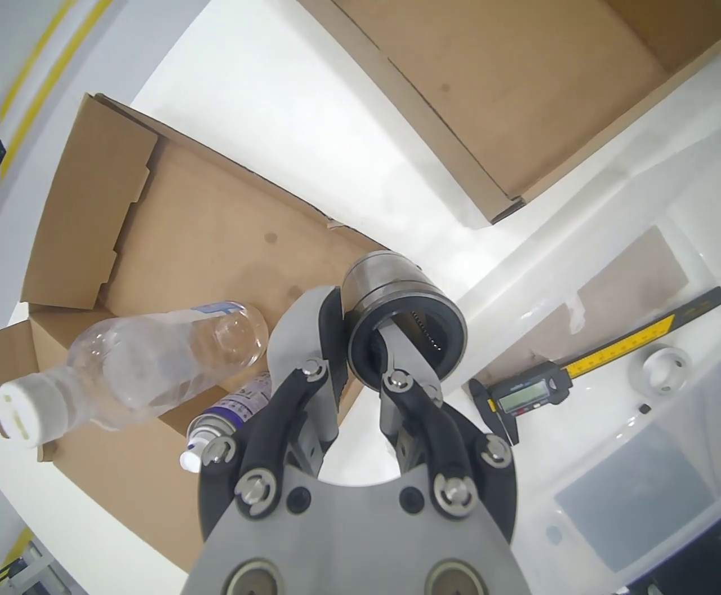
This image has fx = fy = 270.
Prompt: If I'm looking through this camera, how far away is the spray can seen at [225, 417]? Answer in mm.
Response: 187 mm

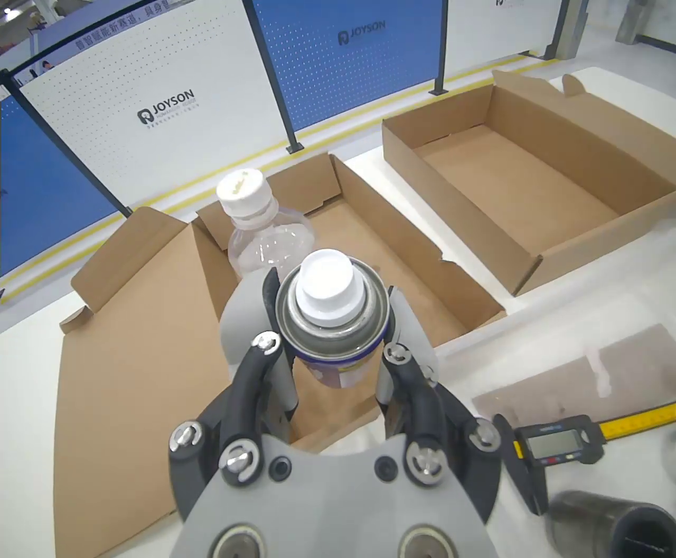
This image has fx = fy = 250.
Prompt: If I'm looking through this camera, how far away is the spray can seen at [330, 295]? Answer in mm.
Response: 90 mm

